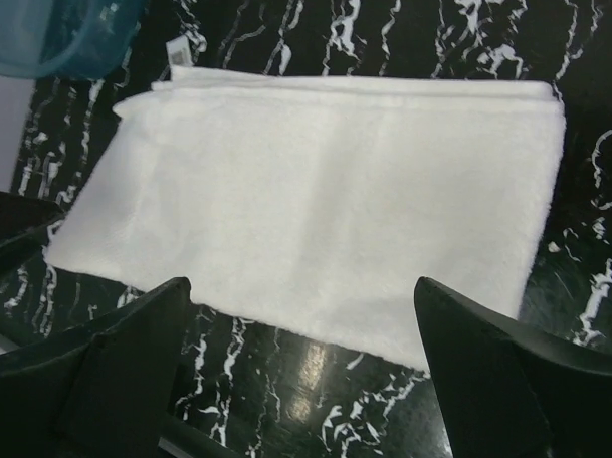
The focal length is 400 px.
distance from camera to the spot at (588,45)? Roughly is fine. Its depth is about 11 inches.
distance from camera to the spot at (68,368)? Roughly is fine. Its depth is about 3 inches.
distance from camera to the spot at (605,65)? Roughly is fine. Its depth is about 11 inches.
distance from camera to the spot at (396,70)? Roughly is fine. Its depth is about 13 inches.
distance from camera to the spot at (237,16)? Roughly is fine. Its depth is about 15 inches.
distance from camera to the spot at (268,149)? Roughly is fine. Its depth is about 13 inches.
